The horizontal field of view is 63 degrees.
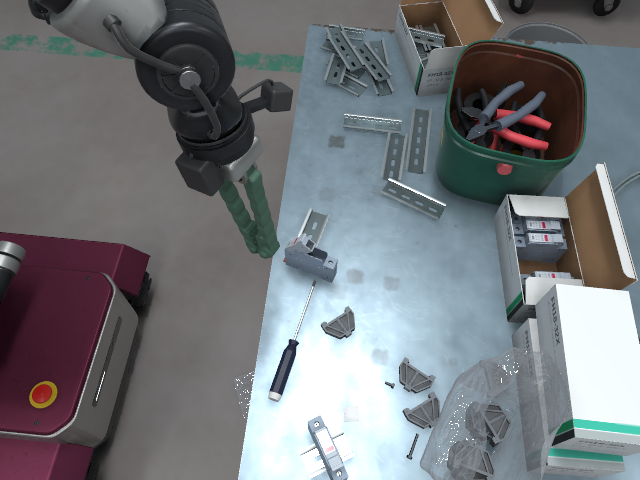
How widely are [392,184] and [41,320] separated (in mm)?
713

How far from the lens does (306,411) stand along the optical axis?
2.296ft

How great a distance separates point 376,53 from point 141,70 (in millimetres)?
766

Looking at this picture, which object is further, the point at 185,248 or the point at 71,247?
the point at 185,248

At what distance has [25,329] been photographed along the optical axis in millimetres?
994

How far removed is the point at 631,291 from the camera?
31.35 inches

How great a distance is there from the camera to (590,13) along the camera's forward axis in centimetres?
190.6

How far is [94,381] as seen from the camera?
0.990 meters

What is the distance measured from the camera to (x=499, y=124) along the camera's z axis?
81.6cm

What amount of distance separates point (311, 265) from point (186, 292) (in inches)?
25.55

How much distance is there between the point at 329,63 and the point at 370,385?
62.0 centimetres

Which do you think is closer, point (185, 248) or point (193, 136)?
point (193, 136)

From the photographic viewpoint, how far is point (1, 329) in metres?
0.992

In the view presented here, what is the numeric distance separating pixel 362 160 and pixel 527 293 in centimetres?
35.8

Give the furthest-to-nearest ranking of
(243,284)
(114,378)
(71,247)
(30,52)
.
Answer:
(30,52) → (243,284) → (71,247) → (114,378)

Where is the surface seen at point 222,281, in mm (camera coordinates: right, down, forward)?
(-251, 107, 1344)

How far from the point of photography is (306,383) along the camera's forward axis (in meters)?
0.719

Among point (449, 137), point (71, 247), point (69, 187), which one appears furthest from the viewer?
point (69, 187)

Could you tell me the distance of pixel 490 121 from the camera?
0.846m

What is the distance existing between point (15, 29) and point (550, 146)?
5.930ft

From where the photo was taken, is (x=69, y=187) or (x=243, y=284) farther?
(x=69, y=187)

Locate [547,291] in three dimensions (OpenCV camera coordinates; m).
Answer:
(0.313, 0.071, 0.719)

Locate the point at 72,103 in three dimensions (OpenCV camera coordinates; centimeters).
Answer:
(-77.9, -43.0, 164.5)
